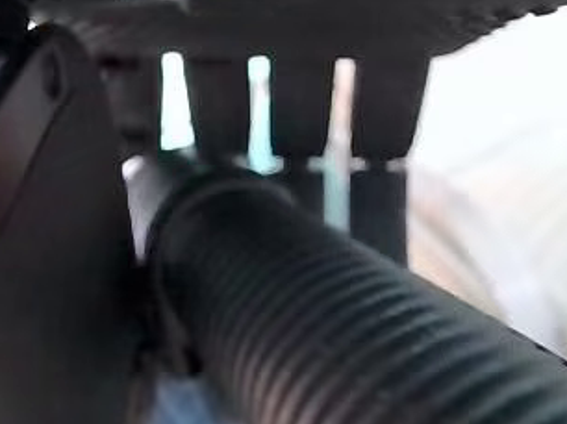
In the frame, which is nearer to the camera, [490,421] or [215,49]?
[490,421]

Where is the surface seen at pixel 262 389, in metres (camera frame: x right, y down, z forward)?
(-0.003, 0.021, 0.064)

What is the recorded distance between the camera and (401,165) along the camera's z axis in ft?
0.429

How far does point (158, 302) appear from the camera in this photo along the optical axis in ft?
0.281

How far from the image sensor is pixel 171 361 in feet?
0.277

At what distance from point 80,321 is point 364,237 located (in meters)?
0.074

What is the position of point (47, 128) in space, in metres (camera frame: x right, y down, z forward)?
(-0.027, -0.010, 0.062)

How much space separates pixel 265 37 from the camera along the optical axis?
0.080 m

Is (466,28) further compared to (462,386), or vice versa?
(466,28)

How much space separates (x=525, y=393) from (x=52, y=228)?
5.3cm

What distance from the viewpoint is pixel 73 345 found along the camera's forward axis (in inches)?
2.74

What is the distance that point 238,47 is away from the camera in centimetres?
8.4

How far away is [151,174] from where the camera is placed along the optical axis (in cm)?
10.6

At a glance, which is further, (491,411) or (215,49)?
(215,49)

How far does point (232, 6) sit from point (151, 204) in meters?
0.043

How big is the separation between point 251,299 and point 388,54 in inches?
1.94

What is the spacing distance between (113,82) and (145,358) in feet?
0.184

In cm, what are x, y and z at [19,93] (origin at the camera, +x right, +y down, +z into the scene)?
(-2.8, -1.3, 5.7)

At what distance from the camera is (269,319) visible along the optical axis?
68 millimetres

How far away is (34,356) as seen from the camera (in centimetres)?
6.4

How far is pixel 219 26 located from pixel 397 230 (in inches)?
2.79
